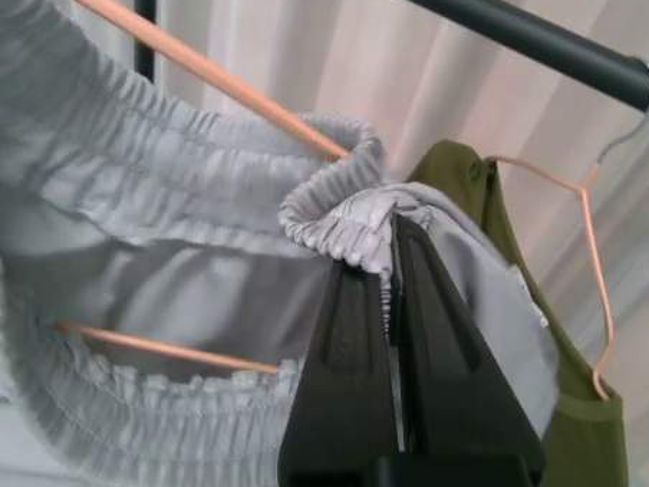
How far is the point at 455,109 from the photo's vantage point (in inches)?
42.86

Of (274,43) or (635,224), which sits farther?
(274,43)

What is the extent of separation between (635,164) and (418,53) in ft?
1.737

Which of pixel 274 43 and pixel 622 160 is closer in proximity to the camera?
pixel 622 160

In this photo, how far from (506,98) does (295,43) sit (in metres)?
0.558

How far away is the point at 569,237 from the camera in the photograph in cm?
106.6

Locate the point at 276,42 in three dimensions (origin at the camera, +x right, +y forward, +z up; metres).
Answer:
(-0.128, 1.218, 0.530)

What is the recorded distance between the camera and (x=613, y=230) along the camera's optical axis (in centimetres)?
99.6

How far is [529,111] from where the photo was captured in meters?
0.995

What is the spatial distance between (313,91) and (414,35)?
13.18 inches

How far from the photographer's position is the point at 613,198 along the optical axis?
972 mm

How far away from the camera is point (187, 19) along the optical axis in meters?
1.371

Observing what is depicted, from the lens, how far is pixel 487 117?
1055 mm

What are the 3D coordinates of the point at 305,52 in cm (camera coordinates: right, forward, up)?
(-5.3, 122.4, 50.6)

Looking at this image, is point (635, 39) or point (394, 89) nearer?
point (635, 39)

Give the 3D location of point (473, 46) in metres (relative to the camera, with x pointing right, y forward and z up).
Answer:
(0.324, 0.998, 0.431)

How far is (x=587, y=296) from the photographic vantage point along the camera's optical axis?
3.566 ft

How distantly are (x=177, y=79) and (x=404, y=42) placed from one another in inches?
28.72

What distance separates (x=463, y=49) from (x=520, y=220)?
42.5cm

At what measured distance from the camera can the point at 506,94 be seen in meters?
1.010

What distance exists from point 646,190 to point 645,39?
29.5 cm
